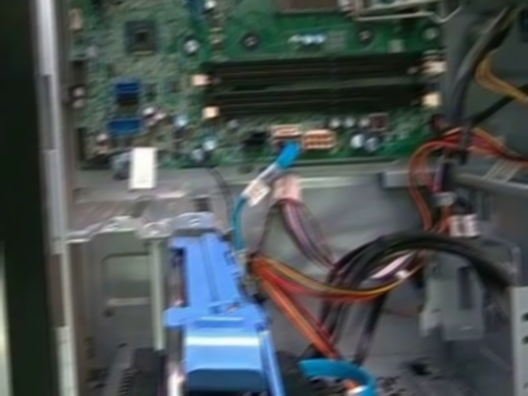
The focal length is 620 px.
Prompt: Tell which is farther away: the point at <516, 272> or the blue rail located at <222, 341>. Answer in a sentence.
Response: Checking the point at <516, 272> against the blue rail located at <222, 341>, the farther from the camera turns out to be the point at <516, 272>.

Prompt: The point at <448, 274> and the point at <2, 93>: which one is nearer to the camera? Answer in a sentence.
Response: Measured from the camera, the closer of the point at <448, 274> and the point at <2, 93> is the point at <2, 93>.

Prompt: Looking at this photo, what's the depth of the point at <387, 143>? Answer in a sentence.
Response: Relative to the camera, the point at <387, 143> sits at a depth of 16.7 in.

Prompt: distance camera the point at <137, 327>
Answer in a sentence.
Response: The point at <137, 327> lies at roughly 17.1 in from the camera.

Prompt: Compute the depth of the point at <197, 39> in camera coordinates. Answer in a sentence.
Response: From the viewpoint of this photo, the point at <197, 39> is 15.7 in away.

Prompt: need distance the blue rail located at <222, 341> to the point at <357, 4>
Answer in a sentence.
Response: The point at <357, 4> lies at a distance from the blue rail located at <222, 341> of about 12.7 in.

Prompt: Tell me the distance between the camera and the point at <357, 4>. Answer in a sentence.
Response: The point at <357, 4> appears at a camera distance of 16.0 in.

